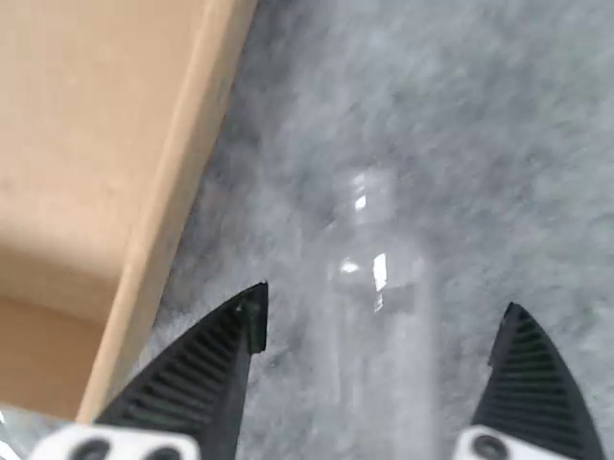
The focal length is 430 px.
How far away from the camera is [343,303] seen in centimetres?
16.8

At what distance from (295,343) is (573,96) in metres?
0.14

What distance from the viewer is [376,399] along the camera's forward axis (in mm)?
176

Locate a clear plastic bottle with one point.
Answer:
(379,278)

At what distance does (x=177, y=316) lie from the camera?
16.4 centimetres

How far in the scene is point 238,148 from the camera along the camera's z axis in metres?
0.15

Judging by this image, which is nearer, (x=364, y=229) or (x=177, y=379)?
(x=177, y=379)

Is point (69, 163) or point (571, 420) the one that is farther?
point (69, 163)

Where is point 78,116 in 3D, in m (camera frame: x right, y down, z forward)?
(-0.082, -0.040, 0.150)

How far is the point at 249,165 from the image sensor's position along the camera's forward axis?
0.15 metres

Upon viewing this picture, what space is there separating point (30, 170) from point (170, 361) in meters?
0.10

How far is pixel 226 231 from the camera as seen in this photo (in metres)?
0.16

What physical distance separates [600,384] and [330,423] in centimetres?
11.5

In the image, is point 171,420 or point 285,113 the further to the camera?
point 285,113

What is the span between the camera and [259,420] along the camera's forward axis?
0.571ft

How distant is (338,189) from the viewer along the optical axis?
0.16 meters

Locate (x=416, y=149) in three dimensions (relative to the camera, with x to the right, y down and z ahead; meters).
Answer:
(0.037, -0.030, 0.158)

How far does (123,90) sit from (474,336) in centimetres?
16.1
